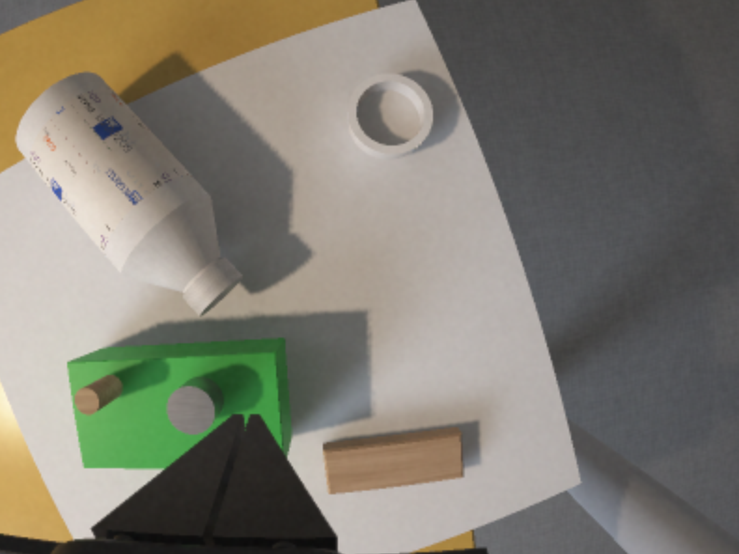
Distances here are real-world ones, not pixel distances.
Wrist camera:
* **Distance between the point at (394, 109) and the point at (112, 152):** 15 cm
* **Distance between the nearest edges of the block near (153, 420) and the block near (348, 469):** 2 cm
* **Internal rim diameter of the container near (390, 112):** 4 cm
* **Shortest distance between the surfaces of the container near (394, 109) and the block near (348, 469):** 16 cm
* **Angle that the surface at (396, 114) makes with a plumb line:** 90°
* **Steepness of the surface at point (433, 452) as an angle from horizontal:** 0°
